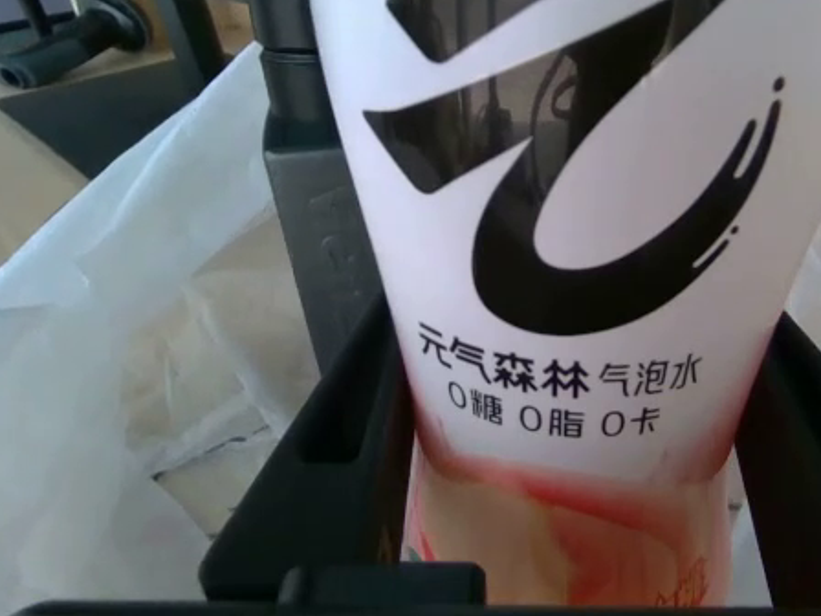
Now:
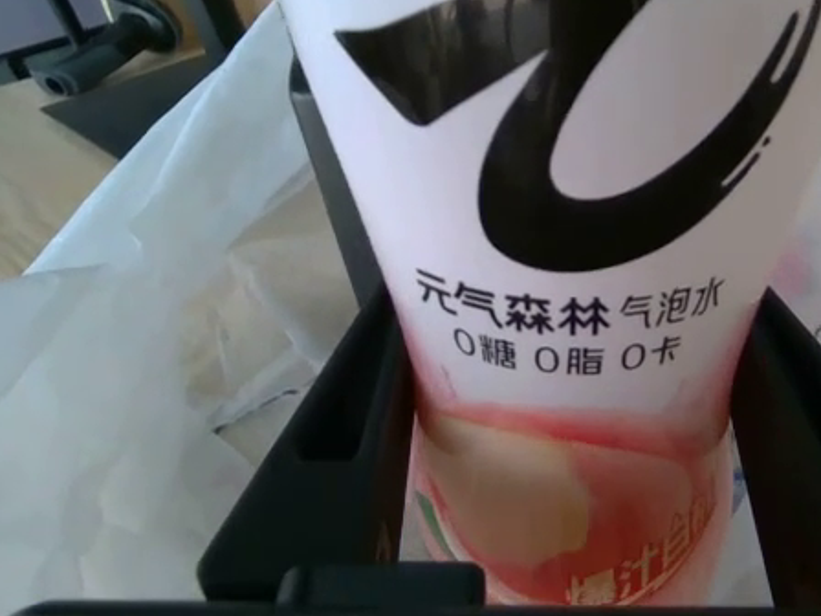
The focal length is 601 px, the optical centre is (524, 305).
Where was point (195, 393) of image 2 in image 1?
[135, 434]
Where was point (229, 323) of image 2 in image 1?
[178, 361]
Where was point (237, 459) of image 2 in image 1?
[176, 509]
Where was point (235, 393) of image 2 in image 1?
[178, 435]
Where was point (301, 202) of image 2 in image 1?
[261, 237]
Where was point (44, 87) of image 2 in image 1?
out of view
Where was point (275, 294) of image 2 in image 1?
[229, 332]
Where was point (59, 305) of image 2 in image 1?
out of view
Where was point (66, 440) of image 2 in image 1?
out of view
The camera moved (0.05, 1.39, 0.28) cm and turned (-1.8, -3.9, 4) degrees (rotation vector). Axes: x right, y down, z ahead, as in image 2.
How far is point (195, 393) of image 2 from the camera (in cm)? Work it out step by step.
Match in image 1: (135, 434)
Lens distortion: small
Corrected for the turn = (135, 434) rotated by (1.8, 3.9, -4) degrees = (202, 434)
Parallax in y = 434 - 393 = 41 px
Pixels from centre = 434 - 305 = 129 px
Depth = (focal length × move down - pixels from centre × move ahead) / parallax = (601 × 1.39 - 129 × 0.28) / 41 = (835.39 - 36.12) / 41 = 799.27 / 41 = 19.5 cm
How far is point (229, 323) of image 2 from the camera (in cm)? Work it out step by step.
Match in image 1: (178, 361)
Lens distortion: small
Corrected for the turn = (178, 361) rotated by (1.8, 3.9, -4) degrees = (235, 362)
Parallax in y = 362 - 323 = 39 px
Pixels from centre = 362 - 305 = 57 px
Depth = (focal length × move down - pixels from centre × move ahead) / parallax = (601 × 1.39 - 57 × 0.28) / 39 = (835.39 - 15.96) / 39 = 819.43 / 39 = 21.0 cm
